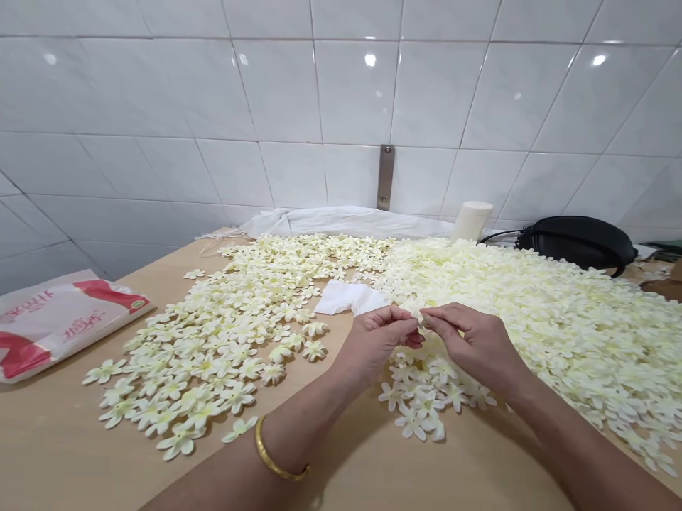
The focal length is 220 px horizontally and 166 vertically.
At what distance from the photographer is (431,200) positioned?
544mm

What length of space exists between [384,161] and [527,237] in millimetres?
406

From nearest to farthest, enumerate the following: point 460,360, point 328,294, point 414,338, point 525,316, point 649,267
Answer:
1. point 460,360
2. point 414,338
3. point 525,316
4. point 328,294
5. point 649,267

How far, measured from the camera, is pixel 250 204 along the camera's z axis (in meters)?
0.673

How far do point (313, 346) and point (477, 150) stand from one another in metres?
0.583

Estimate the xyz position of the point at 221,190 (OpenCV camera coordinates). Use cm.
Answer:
(-31.4, -23.4, 66.1)

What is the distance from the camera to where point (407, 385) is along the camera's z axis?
23.9 cm

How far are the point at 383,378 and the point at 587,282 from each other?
0.411 metres

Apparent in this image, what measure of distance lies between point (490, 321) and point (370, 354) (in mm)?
116

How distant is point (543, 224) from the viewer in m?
0.453

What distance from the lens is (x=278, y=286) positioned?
0.383m

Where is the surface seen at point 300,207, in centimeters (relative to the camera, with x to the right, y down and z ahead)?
(-10.6, -17.5, 63.5)

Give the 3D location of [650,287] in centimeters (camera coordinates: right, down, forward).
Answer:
(60.8, 8.3, 34.9)

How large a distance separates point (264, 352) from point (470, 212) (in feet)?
1.602

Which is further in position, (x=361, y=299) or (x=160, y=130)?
(x=160, y=130)

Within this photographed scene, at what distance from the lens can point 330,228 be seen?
0.582 m

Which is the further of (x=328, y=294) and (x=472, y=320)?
(x=328, y=294)

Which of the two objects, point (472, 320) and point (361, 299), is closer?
point (472, 320)

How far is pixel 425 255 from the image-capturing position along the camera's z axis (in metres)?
0.451

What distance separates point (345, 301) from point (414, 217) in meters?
0.344

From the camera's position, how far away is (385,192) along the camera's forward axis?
1.802ft

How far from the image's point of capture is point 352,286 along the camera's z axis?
40.6 cm

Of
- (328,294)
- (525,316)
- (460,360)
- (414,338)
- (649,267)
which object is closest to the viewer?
(460,360)
